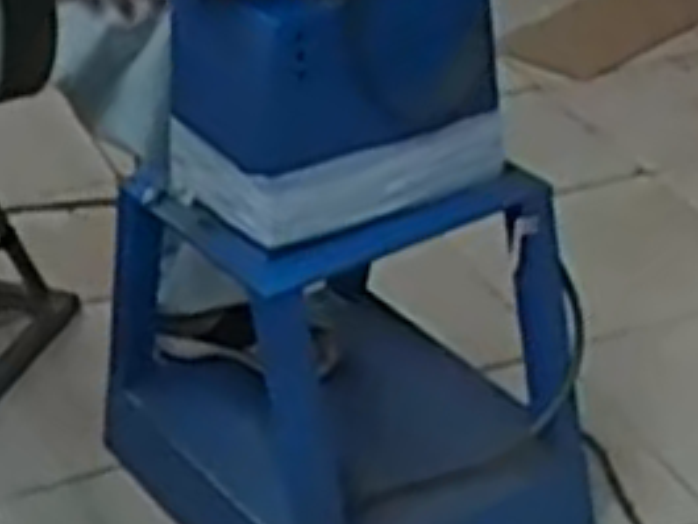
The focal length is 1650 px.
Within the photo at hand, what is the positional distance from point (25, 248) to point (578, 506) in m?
0.94

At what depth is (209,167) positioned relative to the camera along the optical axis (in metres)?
1.69

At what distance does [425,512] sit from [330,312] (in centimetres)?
35.9

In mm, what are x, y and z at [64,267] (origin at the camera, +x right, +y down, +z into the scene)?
(-417, 8, 2415)

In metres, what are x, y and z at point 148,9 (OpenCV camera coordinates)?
(-0.221, -0.279, 1.824)

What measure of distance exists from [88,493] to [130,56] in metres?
0.53

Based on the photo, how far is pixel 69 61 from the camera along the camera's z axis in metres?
1.91

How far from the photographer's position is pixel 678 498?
6.574ft

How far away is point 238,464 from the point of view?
5.941 ft

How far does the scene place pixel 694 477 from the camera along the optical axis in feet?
6.72

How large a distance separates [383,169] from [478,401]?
0.36m

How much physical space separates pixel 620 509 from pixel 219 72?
754 mm

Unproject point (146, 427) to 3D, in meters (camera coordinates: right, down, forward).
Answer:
(-0.238, 0.195, 1.935)

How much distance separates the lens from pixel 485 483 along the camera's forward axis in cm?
184.0

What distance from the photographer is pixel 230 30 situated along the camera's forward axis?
1.58 meters

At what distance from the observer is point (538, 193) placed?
1.75 meters

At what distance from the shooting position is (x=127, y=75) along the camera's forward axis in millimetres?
1892

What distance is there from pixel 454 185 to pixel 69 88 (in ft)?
1.65
